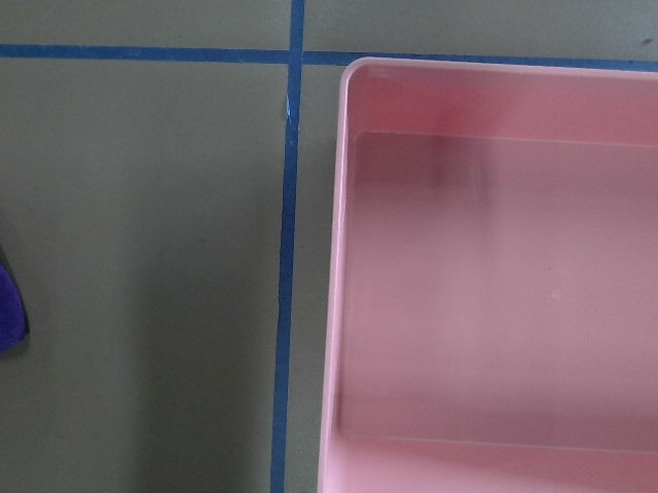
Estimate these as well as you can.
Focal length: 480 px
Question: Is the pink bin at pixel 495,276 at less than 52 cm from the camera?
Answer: yes

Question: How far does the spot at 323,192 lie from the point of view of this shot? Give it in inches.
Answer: 13.9 in

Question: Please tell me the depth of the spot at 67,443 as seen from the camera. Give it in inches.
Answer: 13.9 in

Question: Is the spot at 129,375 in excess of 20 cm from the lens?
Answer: yes

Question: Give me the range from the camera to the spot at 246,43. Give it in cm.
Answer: 35.8 cm

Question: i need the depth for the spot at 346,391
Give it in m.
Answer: 0.348 m

